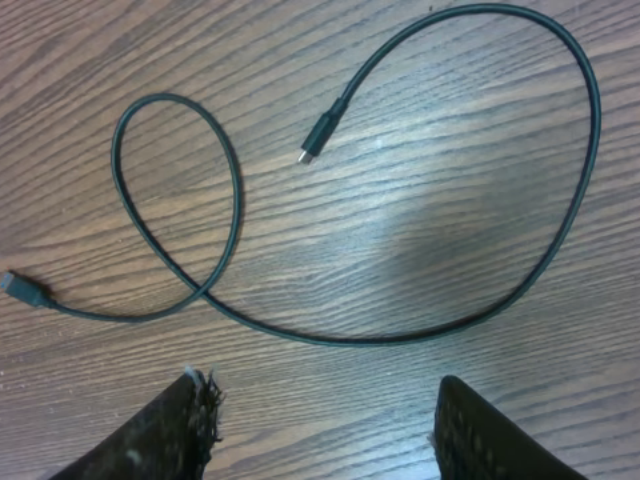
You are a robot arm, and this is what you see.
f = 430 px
**Question:** What's the depth to the spot at pixel (130, 110)? (Unit: centimeters)
**Answer:** Approximately 27.3 centimeters

**Question:** What's the depth of the spot at pixel (399, 284) in this frame? (Unit: centimeters)
**Answer:** Approximately 24.8 centimeters

**Question:** Guess how far the spot at pixel (206, 62) is from the lens. (Unit: centimeters)
**Answer:** Approximately 25.9 centimeters

**Question:** Work out how far the spot at pixel (599, 182) is from the camera's viewpoint. (Unit: centimeters)
**Answer:** Approximately 21.7 centimeters

**Question:** Please tell me the depth of the spot at pixel (312, 363) as seen from the camera. (Unit: centimeters)
**Answer:** Approximately 26.7 centimeters

**Question:** how far behind the spot at pixel (558, 306), depth-wise, is the spot at pixel (288, 390)? (Unit: centimeters)
**Answer:** Approximately 4.4 centimeters

**Question:** how far is the spot at pixel (206, 62) from the spot at pixel (312, 363) in real life
(Unit: centimeters)
**Answer:** Approximately 19.4 centimeters

